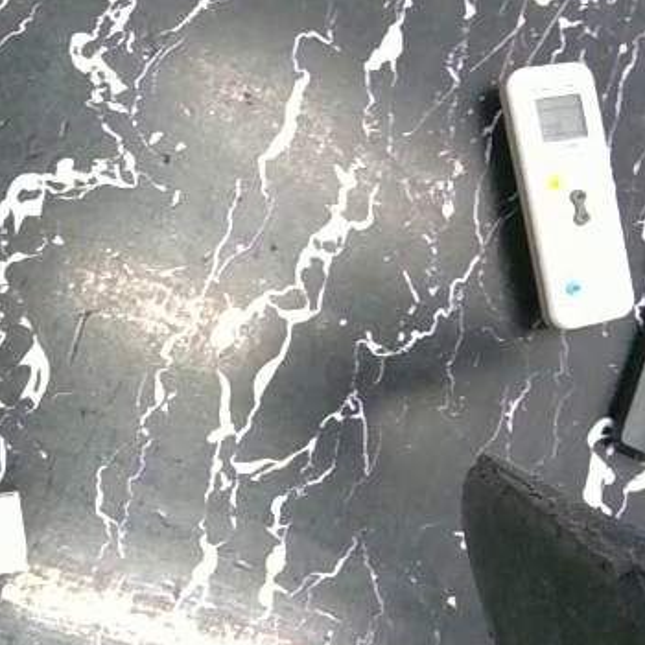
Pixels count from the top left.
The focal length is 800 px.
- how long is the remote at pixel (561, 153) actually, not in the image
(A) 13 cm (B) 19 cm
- A
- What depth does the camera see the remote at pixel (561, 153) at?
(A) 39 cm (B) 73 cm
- A
